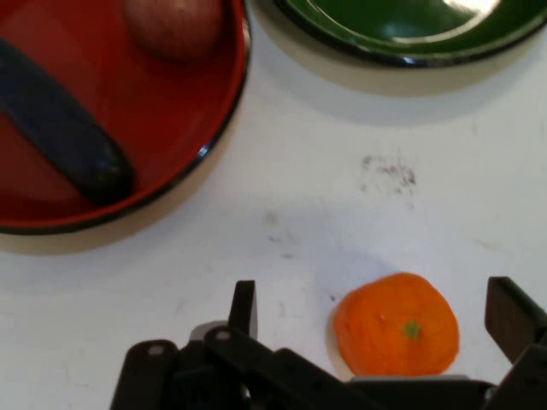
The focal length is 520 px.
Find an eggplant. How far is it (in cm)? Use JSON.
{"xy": [64, 132], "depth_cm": 28.9}
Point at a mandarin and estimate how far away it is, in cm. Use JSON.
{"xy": [397, 326], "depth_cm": 25.2}
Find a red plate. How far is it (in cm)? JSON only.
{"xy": [218, 136], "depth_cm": 29.5}
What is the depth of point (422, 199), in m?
0.317
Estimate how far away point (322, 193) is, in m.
0.321
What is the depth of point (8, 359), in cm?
30.2
